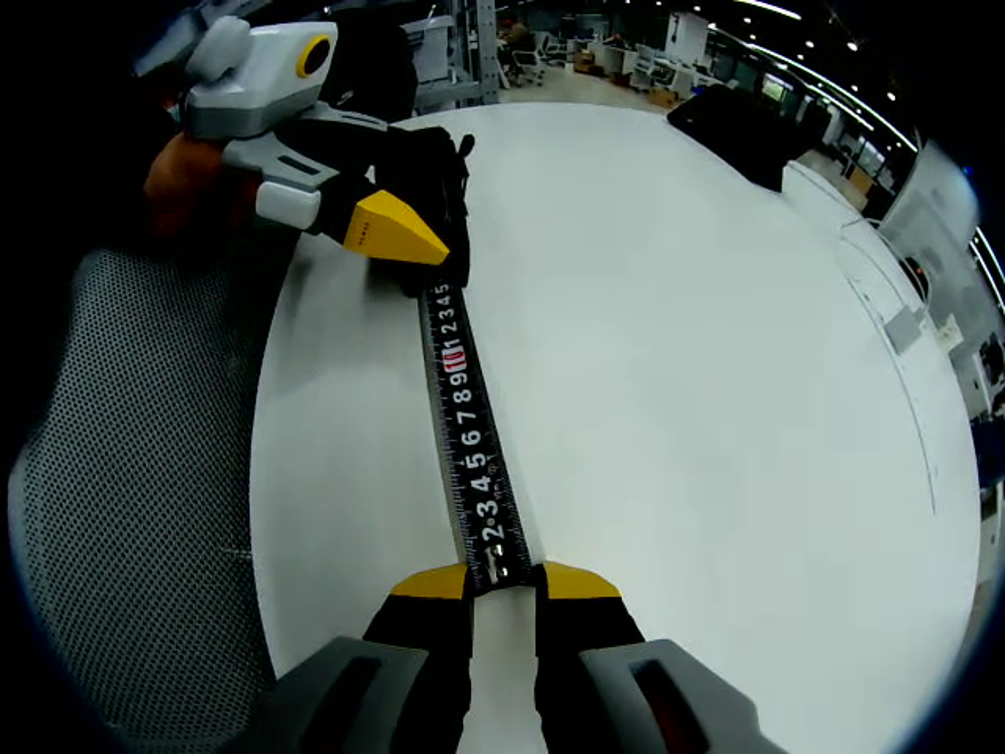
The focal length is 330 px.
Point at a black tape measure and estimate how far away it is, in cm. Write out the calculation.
Position in the image: (476, 478)
Edge pixels: (439, 445), (497, 431)
Span in the image = sqrt((497 - 439)**2 + (445 - 431)**2) = 60 px
Actual span ~ 2.4 cm
Depth = focal length * actual span / span in the image = 330 * 2.4 / 60 = 13.2 cm
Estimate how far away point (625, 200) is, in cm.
23.2
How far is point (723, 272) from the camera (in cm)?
19.7
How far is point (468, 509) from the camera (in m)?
0.115
